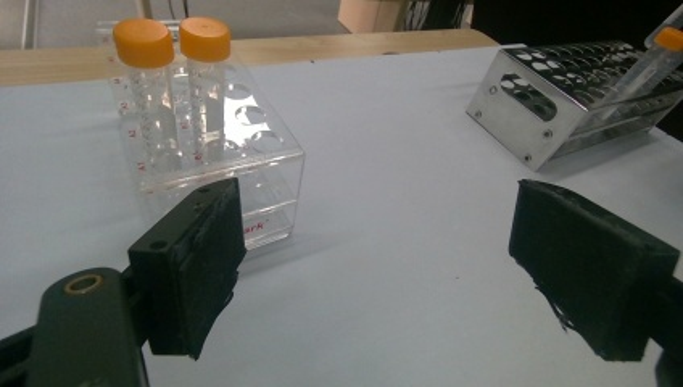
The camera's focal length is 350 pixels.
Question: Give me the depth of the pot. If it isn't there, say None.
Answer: None

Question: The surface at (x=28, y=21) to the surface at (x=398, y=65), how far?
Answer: 192 centimetres.

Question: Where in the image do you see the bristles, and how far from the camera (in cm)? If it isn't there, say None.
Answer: None

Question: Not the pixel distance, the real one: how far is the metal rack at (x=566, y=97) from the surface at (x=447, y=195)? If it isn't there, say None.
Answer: 13 centimetres.

